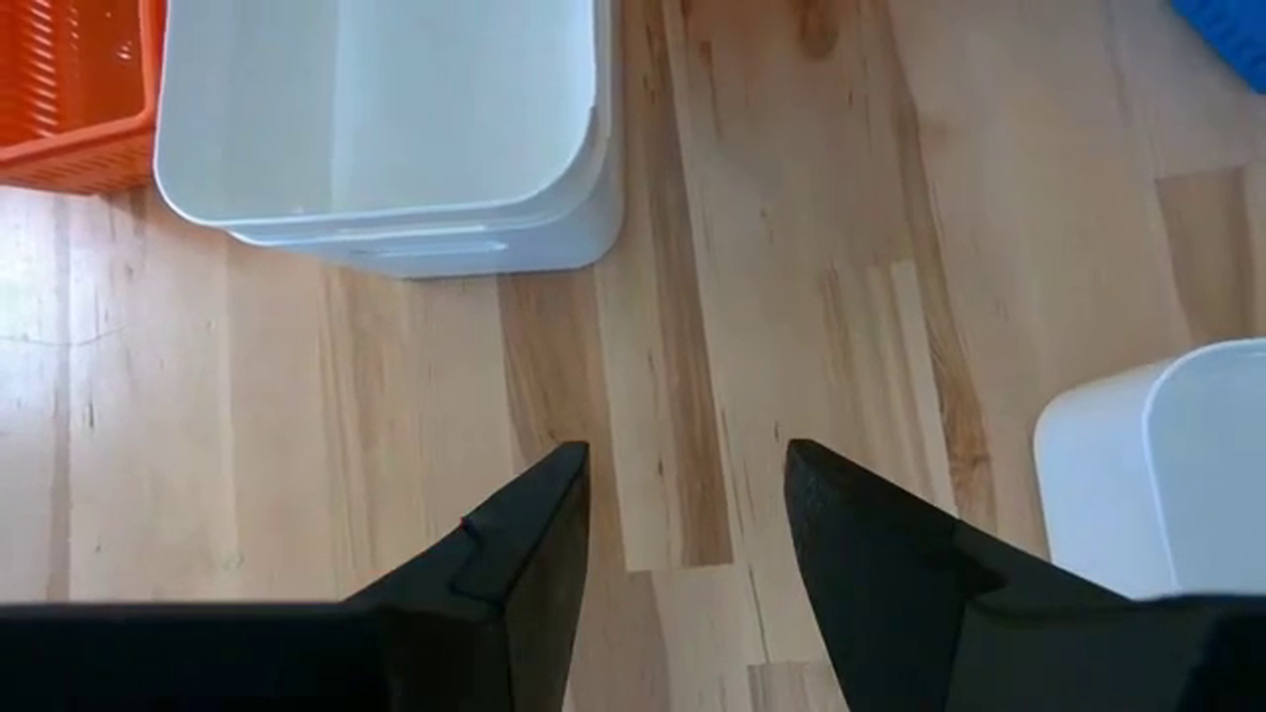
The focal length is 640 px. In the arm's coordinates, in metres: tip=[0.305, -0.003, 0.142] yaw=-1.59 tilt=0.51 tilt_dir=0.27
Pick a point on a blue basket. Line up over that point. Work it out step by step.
Blue basket: pixel (1237, 40)
Going straight down, the gripper lands at: (726, 461)
Gap right in the image ≈ 0.197 m
Gap up in the image ≈ 0.157 m
Image right, in the arm's axes = (cos(yaw), sin(yaw)) = (cos(-1.59), sin(-1.59)) = (-0.019, -1.000)
Image up, in the arm's axes = (-sin(yaw), cos(yaw)) = (1.000, -0.019)
Move = gap right × image right + gap up × image up = 0.197 × (-0.019, -1.000) + 0.157 × (1.000, -0.019) = (0.153, -0.200) m
Target = tip + move = (0.305, -0.003) + (0.153, -0.200) = (0.458, -0.203) m
Distance to move = √(0.153² + (-0.200)²) = 0.252 m
Lined up before the move (within 0.02 m)? 0.252 ≥ 0.02, so no
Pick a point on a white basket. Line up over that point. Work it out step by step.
White basket: pixel (388, 129)
Going straight down, the gripper lands at: (726, 461)
Gap right in the image ≈ -0.155 m
Gap up in the image ≈ 0.156 m
Image right, in the arm's axes = (cos(yaw), sin(yaw)) = (cos(-1.59), sin(-1.59)) = (-0.019, -1.000)
Image up, in the arm's axes = (-sin(yaw), cos(yaw)) = (1.000, -0.019)
Move = gap right × image right + gap up × image up = -0.155 × (-0.019, -1.000) + 0.156 × (1.000, -0.019) = (0.159, 0.152) m
Target = tip + move = (0.305, -0.003) + (0.159, 0.152) = (0.464, 0.149) m
Distance to move = √(0.159² + 0.152²) = 0.220 m
Lined up before the move (within 0.02 m)? 0.220 ≥ 0.02, so no
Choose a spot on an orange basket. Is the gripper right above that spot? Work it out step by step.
Orange basket: pixel (82, 46)
Going straight down, the gripper lands at: (726, 461)
Gap right in the image ≈ -0.323 m
Gap up in the image ≈ 0.213 m
Image right, in the arm's axes = (cos(yaw), sin(yaw)) = (cos(-1.59), sin(-1.59)) = (-0.019, -1.000)
Image up, in the arm's axes = (-sin(yaw), cos(yaw)) = (1.000, -0.019)
Move = gap right × image right + gap up × image up = -0.323 × (-0.019, -1.000) + 0.213 × (1.000, -0.019) = (0.219, 0.319) m
Target = tip + move = (0.305, -0.003) + (0.219, 0.319) = (0.524, 0.316) m
Distance to move = √(0.219² + 0.319²) = 0.387 m
Lined up (within 0.02 m)? 0.387 ≥ 0.02, so no
